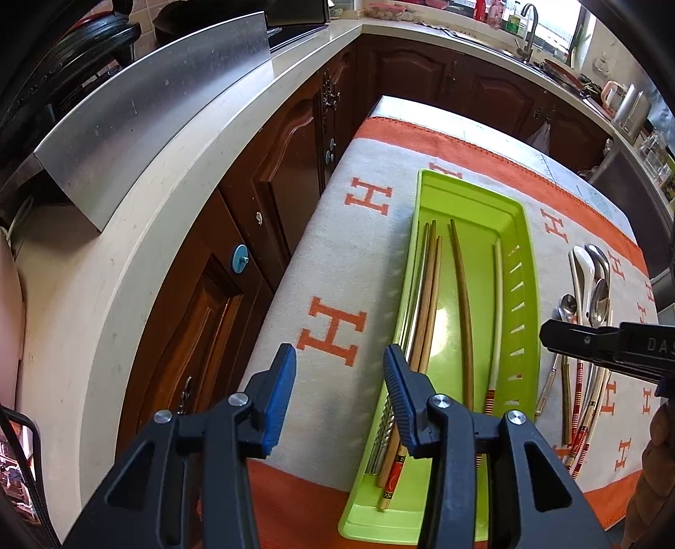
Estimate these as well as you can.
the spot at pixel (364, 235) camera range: 239 mm
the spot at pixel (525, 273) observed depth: 184 mm
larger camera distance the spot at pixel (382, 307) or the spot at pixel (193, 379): the spot at pixel (193, 379)
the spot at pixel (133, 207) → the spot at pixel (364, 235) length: 200 mm
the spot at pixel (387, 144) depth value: 304 mm
